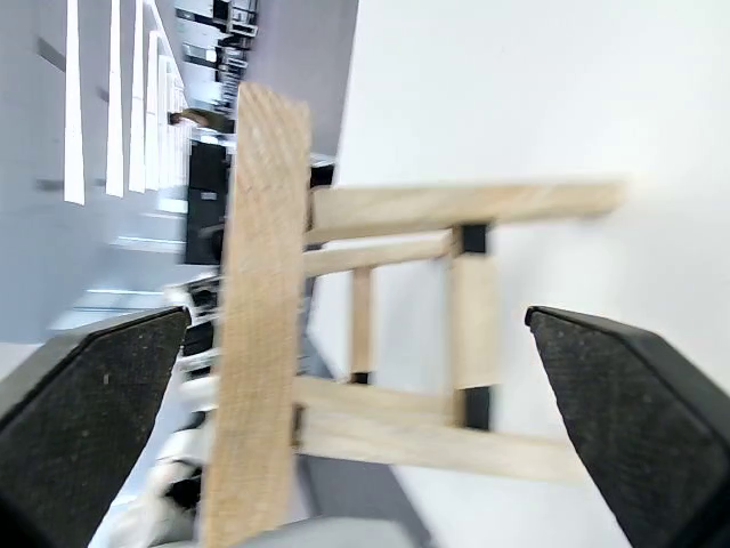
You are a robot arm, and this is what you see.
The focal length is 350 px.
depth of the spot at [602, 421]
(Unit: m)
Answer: 0.073 m
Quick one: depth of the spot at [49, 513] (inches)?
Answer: 2.4 in
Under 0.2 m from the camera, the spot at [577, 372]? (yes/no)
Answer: yes
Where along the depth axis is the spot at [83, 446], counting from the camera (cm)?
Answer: 6.7 cm
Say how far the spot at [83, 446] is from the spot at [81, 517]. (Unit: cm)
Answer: 1.5 cm
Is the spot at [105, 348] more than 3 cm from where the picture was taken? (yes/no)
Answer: yes
